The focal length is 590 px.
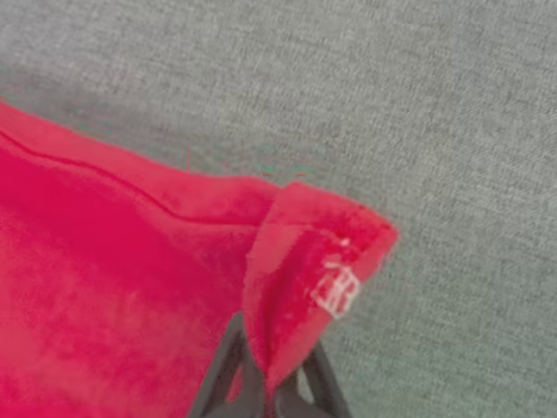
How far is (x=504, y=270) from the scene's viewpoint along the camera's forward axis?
162mm

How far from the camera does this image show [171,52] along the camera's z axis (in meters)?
0.178

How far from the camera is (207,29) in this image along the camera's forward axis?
0.593 feet

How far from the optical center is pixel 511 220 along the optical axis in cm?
16.5

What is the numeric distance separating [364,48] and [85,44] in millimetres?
85

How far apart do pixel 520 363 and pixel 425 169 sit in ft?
0.190

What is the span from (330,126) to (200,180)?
0.143ft

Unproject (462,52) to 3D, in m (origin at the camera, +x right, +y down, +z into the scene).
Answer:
(0.055, -0.047, 0.180)

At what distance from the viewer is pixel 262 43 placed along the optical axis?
0.589ft

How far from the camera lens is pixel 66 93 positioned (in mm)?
174

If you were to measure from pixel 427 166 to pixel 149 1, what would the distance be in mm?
99

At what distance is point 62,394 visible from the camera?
0.144 meters

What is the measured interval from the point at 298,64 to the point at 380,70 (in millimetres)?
25

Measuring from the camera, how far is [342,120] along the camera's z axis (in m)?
0.173

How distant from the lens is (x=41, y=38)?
7.07 inches

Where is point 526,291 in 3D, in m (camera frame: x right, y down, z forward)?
(0.067, 0.022, 0.160)

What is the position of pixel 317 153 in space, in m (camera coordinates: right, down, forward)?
(0.011, -0.016, 0.170)
